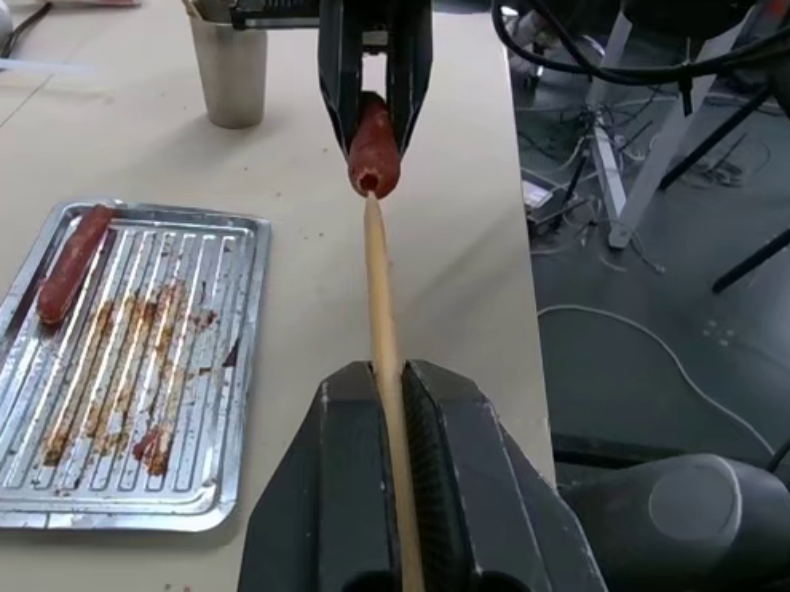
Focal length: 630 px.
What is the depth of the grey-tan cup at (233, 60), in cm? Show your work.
Real size ≈ 4.9 cm
Opposite edges: (200, 66), (265, 56)
Apparent size = √((265 - 200)² + (66 - 56)²) = 66 px
Depth = focal length · real size / apparent size = 630 · 4.9 / 66 = 46.8 cm
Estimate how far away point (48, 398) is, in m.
0.298
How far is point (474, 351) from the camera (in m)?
0.338
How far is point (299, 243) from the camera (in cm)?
38.8
